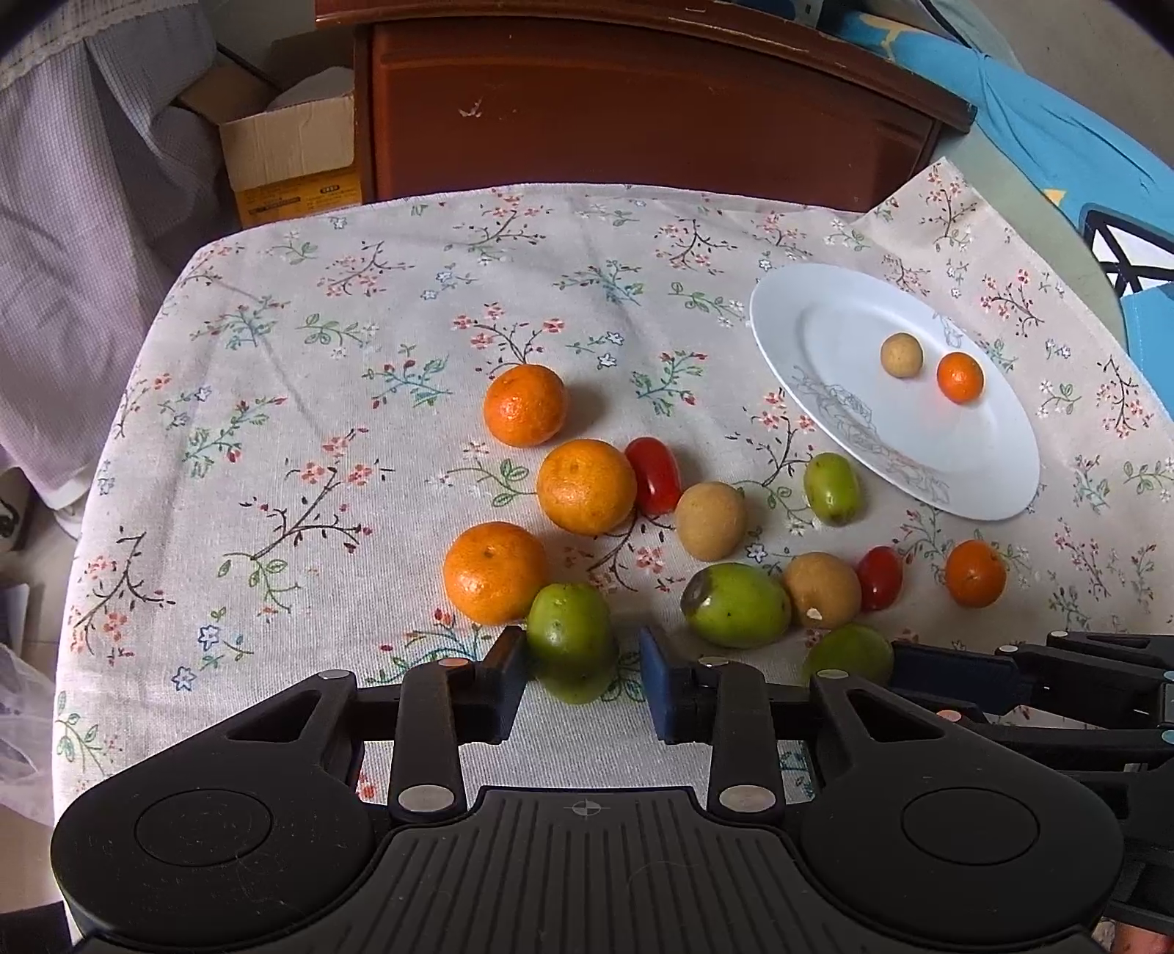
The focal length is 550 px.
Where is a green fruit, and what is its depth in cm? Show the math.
Location: (731, 604)
Edge pixels: (735, 563), (735, 648)
Size in pixels = 648 - 563 = 85 px
True size ≈ 2.8 cm
Depth = focal length * true size / size in pixels = 550 * 2.8 / 85 = 18.1 cm
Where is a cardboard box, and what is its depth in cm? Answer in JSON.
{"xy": [287, 157], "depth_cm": 35.2}
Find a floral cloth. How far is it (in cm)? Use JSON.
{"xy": [299, 455], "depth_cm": 20.3}
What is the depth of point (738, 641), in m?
0.169
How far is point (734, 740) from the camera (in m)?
0.075
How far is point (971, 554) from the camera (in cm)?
19.5
